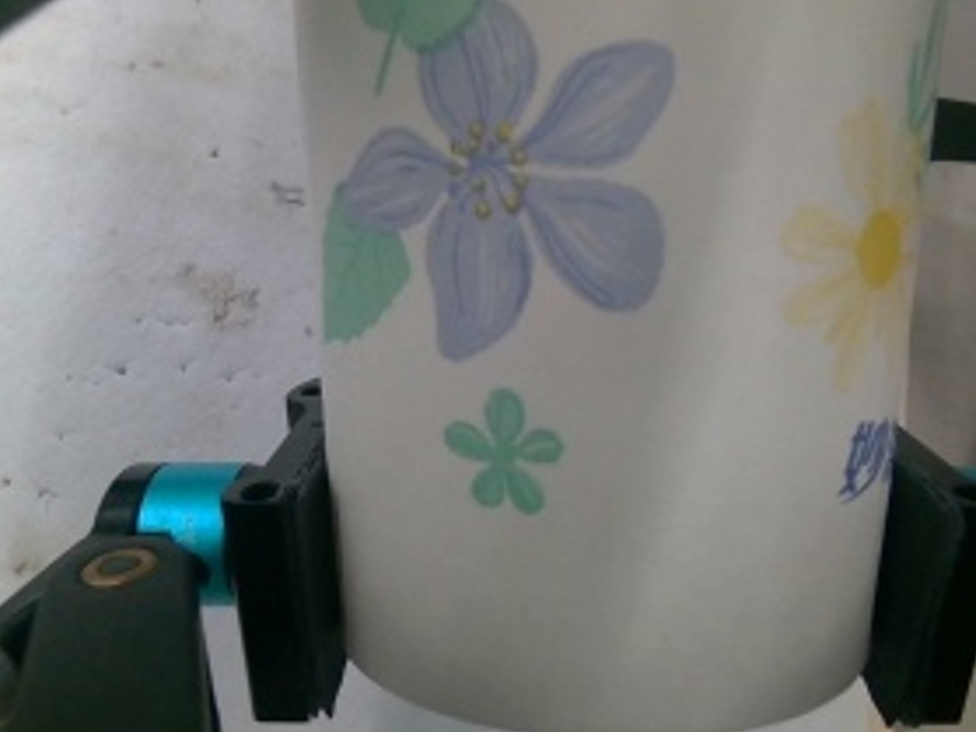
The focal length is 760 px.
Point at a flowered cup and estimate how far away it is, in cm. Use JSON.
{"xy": [613, 169], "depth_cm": 4.6}
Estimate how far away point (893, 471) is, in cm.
7.0
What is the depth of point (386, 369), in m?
0.05
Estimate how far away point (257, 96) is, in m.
0.20
